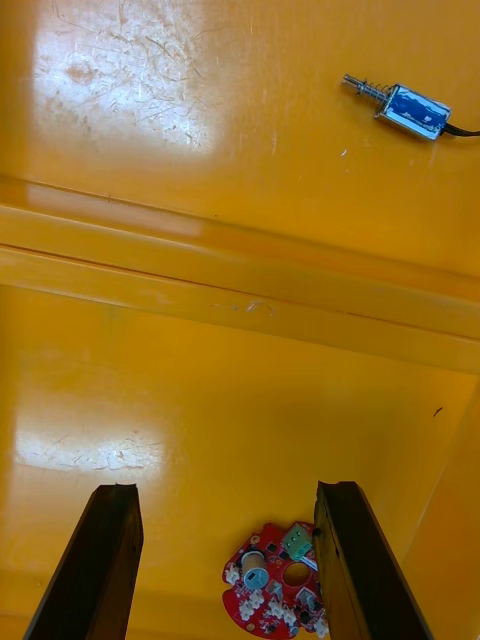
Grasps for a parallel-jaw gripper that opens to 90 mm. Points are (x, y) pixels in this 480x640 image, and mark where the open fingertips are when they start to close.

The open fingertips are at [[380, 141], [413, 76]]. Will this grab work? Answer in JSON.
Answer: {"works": true}

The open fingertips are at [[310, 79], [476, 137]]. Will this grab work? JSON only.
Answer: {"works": true}

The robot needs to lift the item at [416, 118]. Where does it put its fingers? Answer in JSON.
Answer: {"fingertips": [[375, 145], [413, 67]]}

